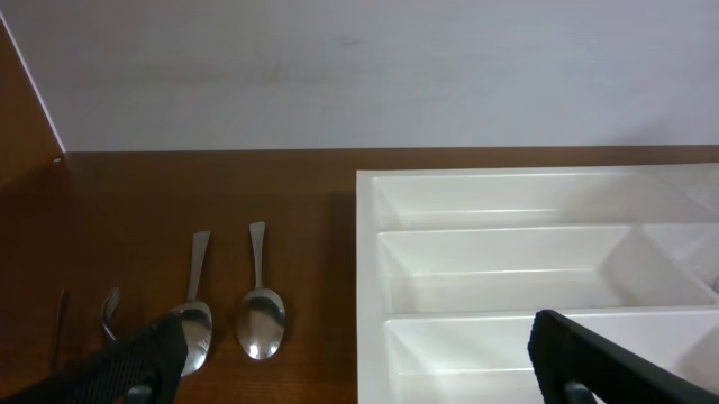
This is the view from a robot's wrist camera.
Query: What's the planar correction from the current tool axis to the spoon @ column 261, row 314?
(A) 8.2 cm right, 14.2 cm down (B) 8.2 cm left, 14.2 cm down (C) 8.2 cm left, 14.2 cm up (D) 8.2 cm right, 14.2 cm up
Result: (B) 8.2 cm left, 14.2 cm down
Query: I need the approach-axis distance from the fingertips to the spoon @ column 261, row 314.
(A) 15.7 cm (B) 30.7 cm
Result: (A) 15.7 cm
